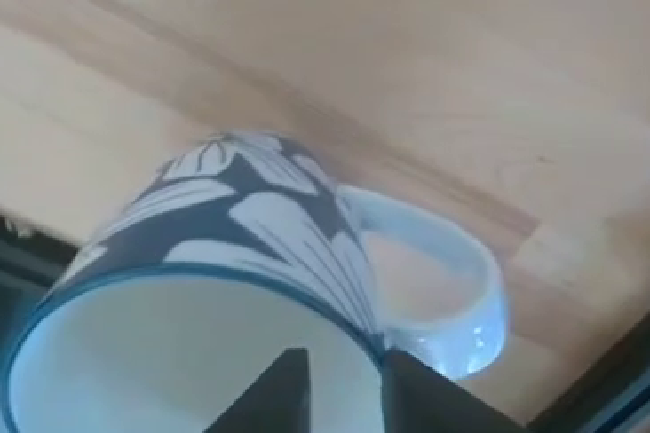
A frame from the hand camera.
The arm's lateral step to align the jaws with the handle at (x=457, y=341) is 24 millimetres to the right.
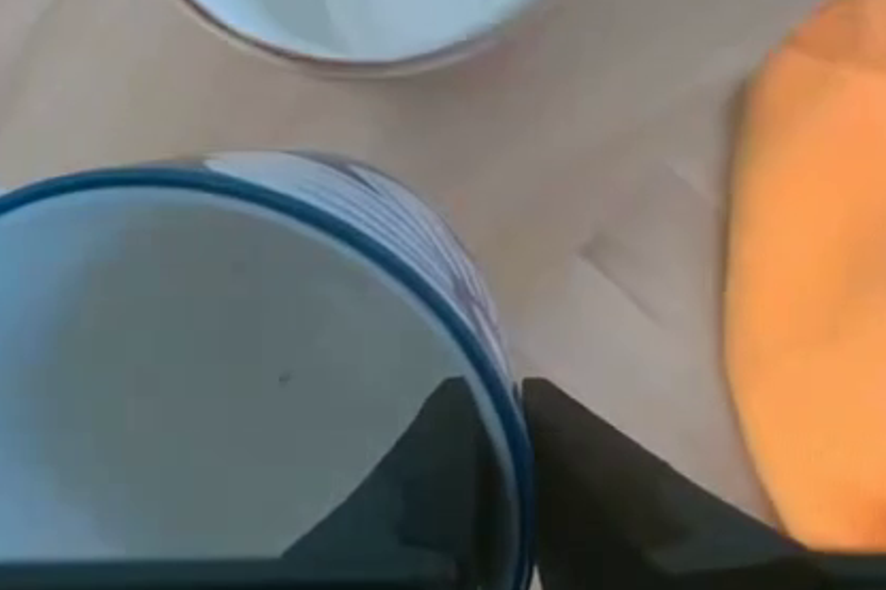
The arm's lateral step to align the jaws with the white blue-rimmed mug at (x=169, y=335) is 55 millimetres to the left.
